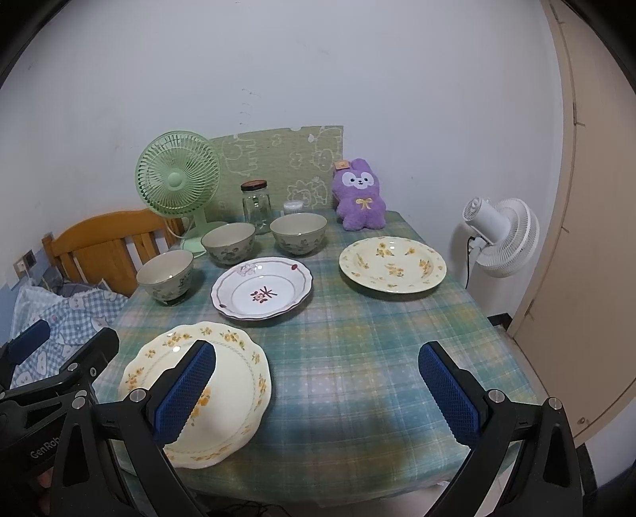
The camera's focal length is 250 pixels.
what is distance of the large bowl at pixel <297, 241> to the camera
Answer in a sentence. The z-distance from the camera to the large bowl at pixel <297, 241> is 19.0 inches.
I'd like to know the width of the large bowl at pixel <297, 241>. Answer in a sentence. The width of the large bowl at pixel <297, 241> is 4.0 inches.
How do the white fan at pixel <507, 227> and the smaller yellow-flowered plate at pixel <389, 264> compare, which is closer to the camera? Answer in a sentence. Of the smaller yellow-flowered plate at pixel <389, 264> and the white fan at pixel <507, 227>, the one nearer the lens is the smaller yellow-flowered plate.
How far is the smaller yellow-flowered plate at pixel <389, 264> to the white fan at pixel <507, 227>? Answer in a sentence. A string stretched from the smaller yellow-flowered plate at pixel <389, 264> to the white fan at pixel <507, 227> would measure 19.1 inches.
